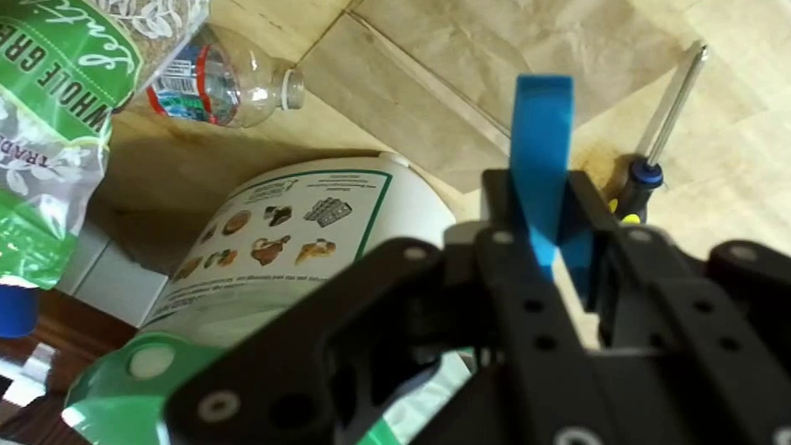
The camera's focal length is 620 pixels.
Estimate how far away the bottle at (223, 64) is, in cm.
39.4
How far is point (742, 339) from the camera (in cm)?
9.0
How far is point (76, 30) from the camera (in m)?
0.285
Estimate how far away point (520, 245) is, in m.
0.124
